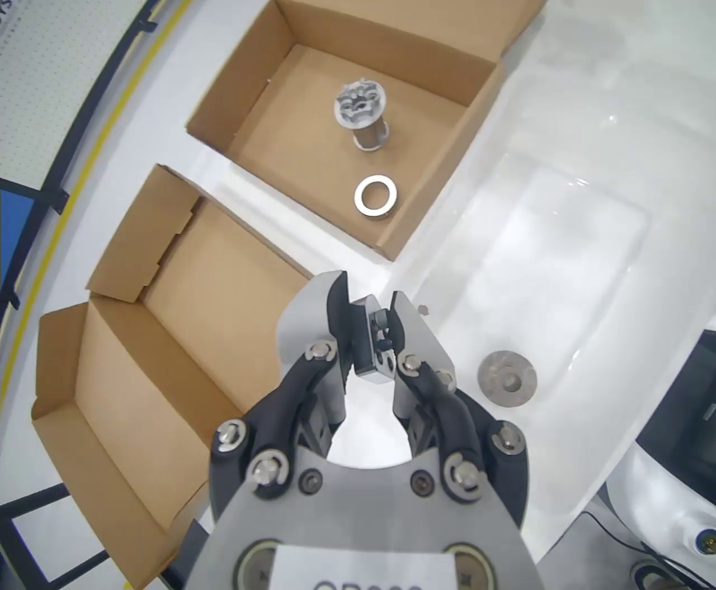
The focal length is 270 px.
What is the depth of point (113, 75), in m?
0.581
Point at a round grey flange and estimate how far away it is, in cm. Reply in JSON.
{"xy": [505, 375], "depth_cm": 25.3}
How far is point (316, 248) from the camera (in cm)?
32.8
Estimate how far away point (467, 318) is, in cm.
27.7
